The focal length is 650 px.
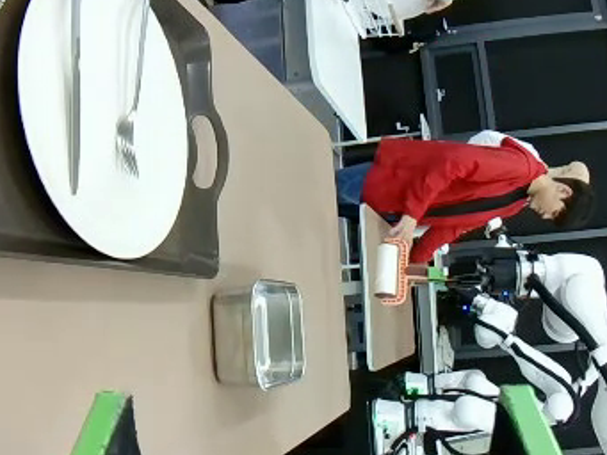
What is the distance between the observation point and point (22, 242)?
0.42m

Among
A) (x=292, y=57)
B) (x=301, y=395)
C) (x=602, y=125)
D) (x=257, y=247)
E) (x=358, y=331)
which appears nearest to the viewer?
(x=257, y=247)

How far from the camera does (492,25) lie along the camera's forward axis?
4.53 metres

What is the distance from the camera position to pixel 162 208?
587 mm

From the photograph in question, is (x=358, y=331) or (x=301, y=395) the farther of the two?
(x=358, y=331)

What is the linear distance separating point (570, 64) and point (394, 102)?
1.35 m

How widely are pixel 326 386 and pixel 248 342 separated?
1.611 ft

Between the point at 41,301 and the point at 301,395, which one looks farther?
the point at 301,395

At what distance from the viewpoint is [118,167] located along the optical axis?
0.54 metres

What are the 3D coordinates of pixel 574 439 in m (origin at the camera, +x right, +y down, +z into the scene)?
(1.874, 1.477, 4.061)

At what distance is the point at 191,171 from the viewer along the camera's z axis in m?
0.69

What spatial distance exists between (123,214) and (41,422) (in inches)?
7.39

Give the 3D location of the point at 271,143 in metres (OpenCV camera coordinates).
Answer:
(-0.049, -0.129, 0.984)

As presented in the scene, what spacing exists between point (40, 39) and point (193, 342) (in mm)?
358

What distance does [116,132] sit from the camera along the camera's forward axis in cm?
53.9

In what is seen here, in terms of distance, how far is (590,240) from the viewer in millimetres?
4190

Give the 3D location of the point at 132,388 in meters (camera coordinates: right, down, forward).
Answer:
(-0.150, 0.142, 0.545)

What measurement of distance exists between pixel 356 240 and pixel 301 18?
1.10m

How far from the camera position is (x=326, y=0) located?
151.3 cm

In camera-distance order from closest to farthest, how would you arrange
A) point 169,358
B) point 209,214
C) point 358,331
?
1. point 169,358
2. point 209,214
3. point 358,331

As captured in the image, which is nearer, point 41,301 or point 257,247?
point 41,301

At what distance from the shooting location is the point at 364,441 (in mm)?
2032

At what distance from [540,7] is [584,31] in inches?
14.86
